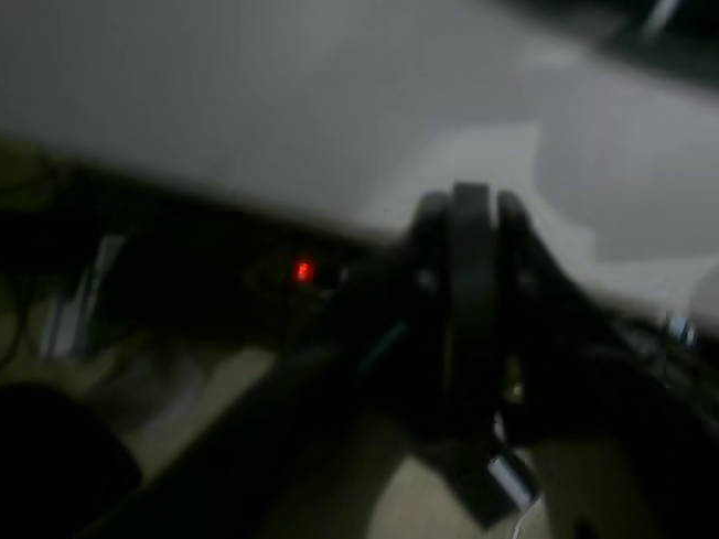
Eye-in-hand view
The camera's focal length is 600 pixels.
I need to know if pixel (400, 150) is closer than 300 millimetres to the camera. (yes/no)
Yes.

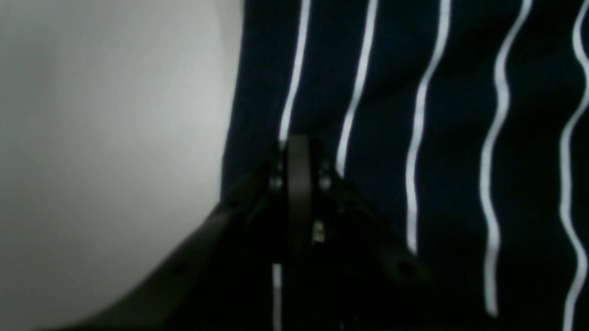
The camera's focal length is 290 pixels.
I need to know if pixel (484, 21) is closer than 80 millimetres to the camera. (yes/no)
No.

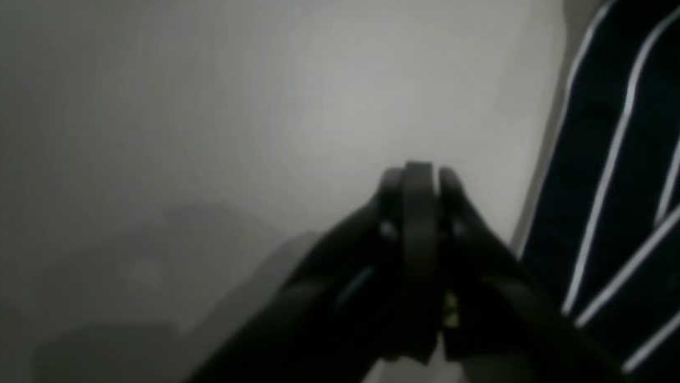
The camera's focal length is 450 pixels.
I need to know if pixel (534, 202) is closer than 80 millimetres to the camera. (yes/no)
No.

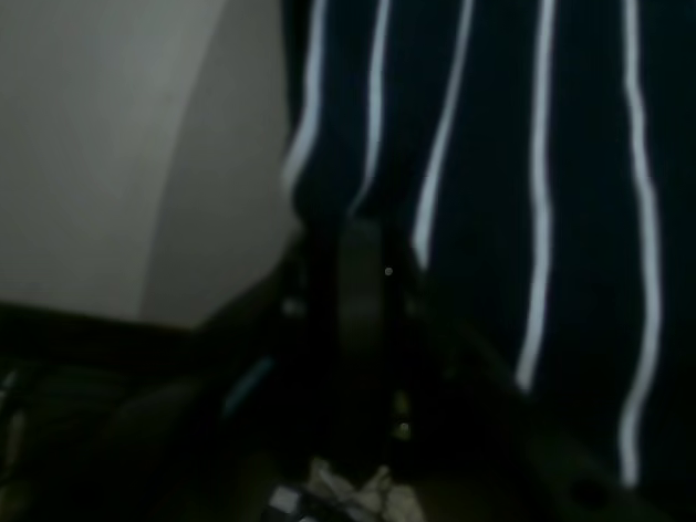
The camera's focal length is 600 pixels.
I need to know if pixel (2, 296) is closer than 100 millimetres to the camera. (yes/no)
No.

